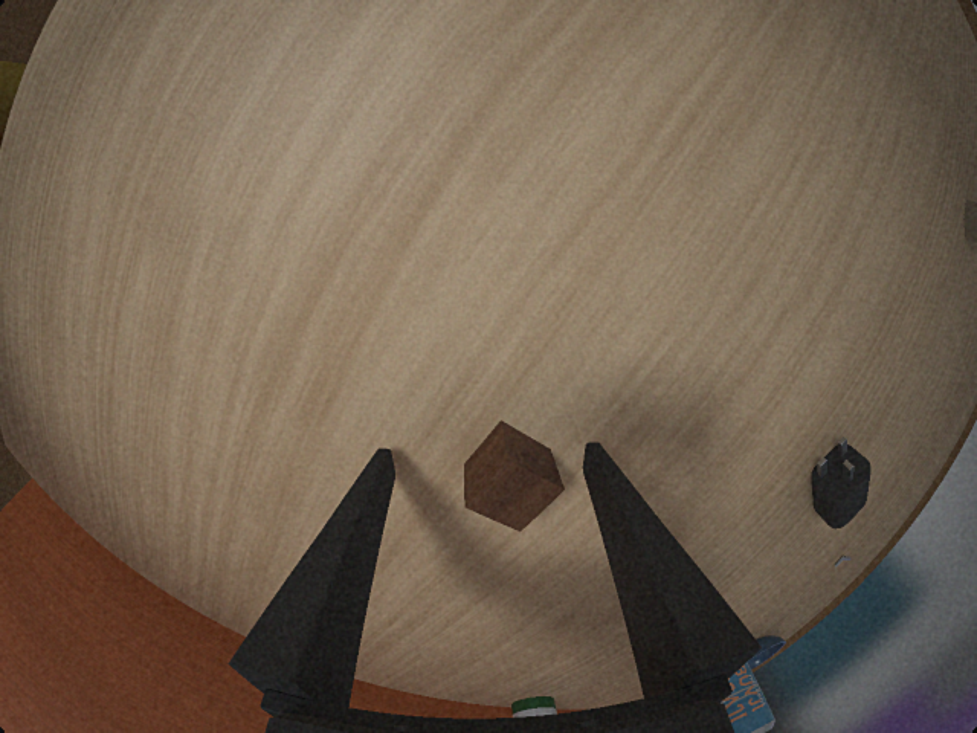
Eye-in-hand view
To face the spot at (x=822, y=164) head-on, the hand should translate 163 mm right and 141 mm up.
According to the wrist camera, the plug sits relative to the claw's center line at 42 mm down.
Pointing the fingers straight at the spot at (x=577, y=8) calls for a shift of 33 mm right and 179 mm up.
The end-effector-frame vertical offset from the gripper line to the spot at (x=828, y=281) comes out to 81 mm up.
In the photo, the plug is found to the right of the gripper.
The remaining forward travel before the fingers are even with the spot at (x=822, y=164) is 16 mm.
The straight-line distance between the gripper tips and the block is 21 mm.
